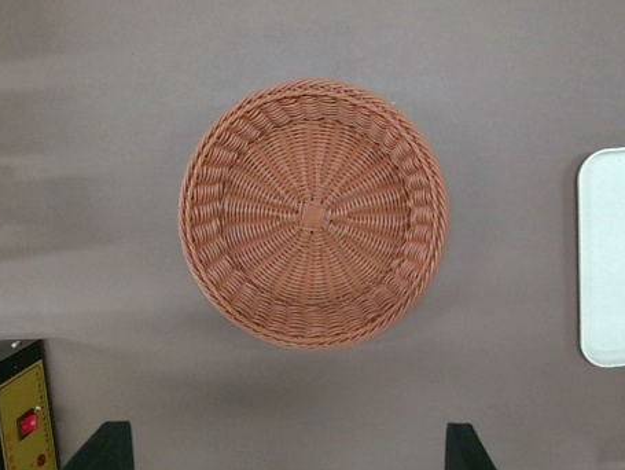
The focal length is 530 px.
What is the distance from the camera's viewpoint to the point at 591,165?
612 millimetres

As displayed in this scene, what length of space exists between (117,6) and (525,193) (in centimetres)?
51.6

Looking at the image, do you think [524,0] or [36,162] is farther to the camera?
[36,162]

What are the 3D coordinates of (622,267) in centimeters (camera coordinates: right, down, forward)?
(37.5, 3.9, 62.6)

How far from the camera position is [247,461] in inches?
26.53

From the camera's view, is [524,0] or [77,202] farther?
[77,202]

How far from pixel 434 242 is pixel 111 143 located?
1.280 feet

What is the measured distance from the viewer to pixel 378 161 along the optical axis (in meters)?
0.611

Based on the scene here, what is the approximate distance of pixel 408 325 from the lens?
2.119ft

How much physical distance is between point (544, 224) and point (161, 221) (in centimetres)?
45.8

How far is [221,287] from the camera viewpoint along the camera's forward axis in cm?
60.6

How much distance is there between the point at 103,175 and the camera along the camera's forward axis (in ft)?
2.106

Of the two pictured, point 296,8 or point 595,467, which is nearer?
point 296,8

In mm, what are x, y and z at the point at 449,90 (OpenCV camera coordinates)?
(158, -166, 614)

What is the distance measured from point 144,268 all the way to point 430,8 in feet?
1.477

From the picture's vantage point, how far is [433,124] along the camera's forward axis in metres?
0.619

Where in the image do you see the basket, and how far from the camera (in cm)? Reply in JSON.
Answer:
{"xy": [313, 213], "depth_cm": 62.1}

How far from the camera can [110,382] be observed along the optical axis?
2.197ft
